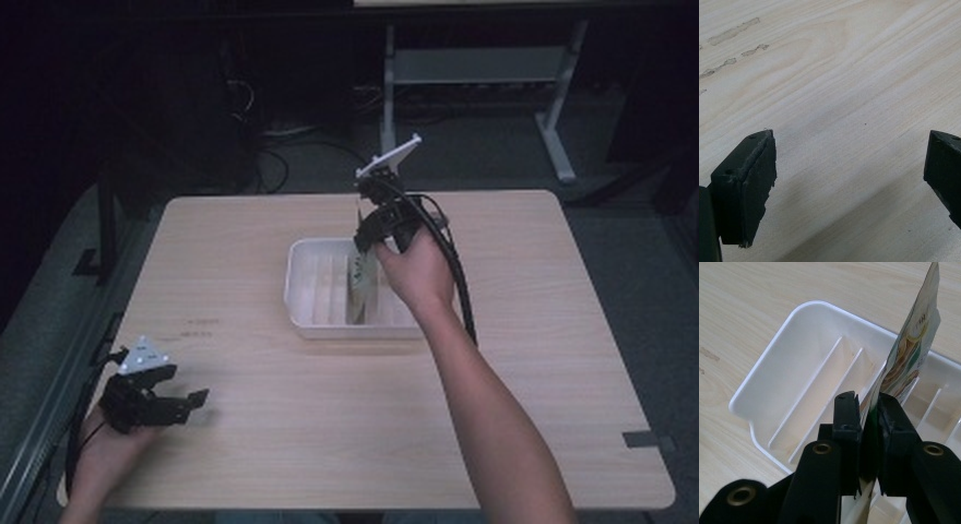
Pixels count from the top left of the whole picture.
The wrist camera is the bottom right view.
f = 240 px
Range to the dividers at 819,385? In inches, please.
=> About 11.2 inches from the camera.
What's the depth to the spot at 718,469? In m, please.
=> 0.290 metres from the camera.
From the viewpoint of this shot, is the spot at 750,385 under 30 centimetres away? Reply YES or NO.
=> YES.
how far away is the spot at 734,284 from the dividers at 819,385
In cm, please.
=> The distance is about 21.7 centimetres.
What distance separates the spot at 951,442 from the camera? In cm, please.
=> 23.1 centimetres from the camera.
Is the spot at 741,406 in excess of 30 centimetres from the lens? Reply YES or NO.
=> NO.
